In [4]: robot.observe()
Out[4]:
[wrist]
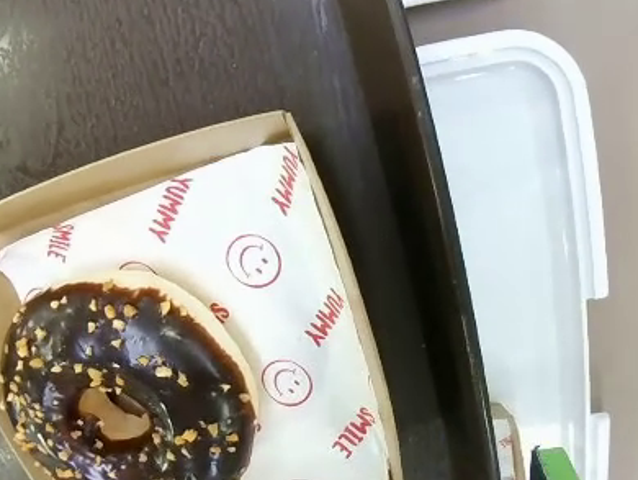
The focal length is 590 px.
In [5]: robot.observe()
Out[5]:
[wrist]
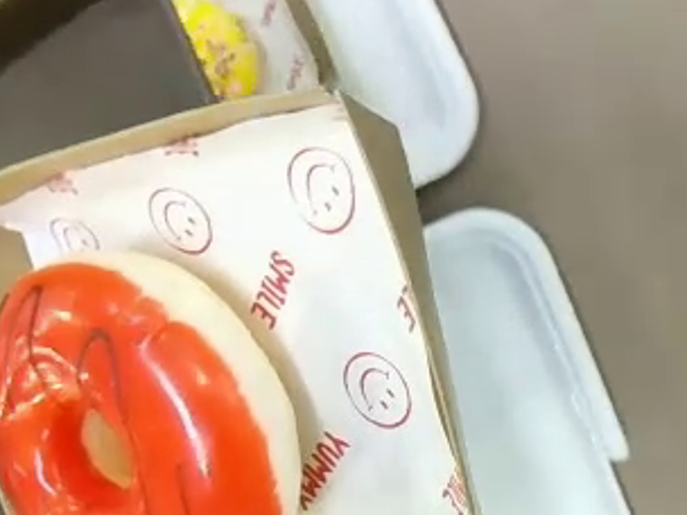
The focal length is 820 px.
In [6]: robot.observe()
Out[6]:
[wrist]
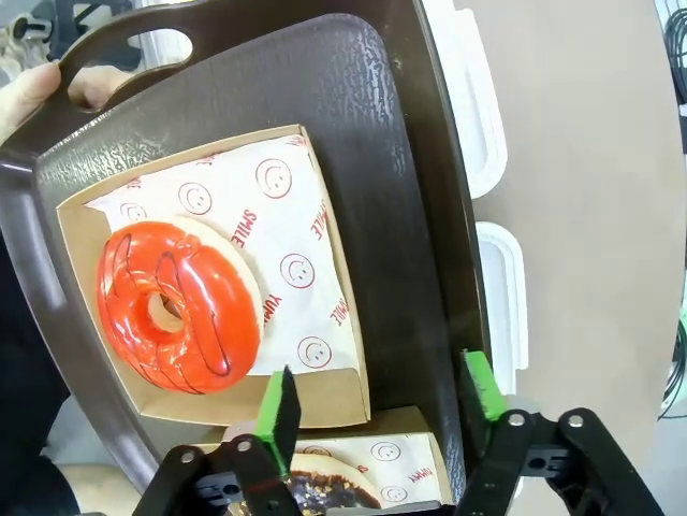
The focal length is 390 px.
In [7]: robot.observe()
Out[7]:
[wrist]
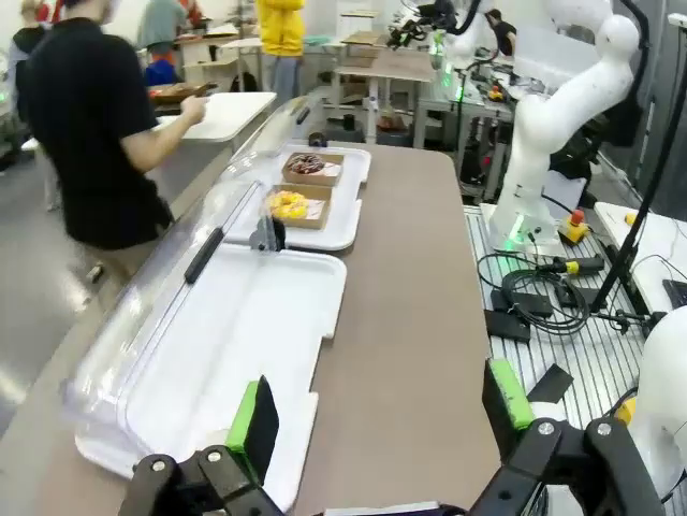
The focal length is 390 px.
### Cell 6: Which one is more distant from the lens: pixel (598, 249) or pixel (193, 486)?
pixel (598, 249)

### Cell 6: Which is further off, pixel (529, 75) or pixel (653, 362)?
pixel (653, 362)

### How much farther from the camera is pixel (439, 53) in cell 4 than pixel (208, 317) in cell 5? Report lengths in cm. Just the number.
17.6

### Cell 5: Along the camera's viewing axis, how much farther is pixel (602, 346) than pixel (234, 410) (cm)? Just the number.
33.8

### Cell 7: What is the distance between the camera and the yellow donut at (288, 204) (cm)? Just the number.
81.3

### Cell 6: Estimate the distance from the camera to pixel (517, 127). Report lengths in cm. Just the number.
34.5

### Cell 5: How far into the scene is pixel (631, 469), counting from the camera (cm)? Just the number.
50.6

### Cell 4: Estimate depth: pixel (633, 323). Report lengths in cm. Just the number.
39.3

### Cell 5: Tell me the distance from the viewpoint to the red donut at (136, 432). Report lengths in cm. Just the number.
15.9

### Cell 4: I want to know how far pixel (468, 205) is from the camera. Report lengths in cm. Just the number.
38.4

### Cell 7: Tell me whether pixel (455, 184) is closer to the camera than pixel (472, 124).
Yes

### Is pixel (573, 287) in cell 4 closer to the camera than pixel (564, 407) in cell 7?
Yes

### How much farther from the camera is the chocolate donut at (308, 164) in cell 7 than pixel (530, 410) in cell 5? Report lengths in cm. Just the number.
43.6

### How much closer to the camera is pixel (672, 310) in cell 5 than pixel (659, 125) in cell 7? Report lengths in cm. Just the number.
184.1

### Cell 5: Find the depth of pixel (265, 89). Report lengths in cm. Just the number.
50.6

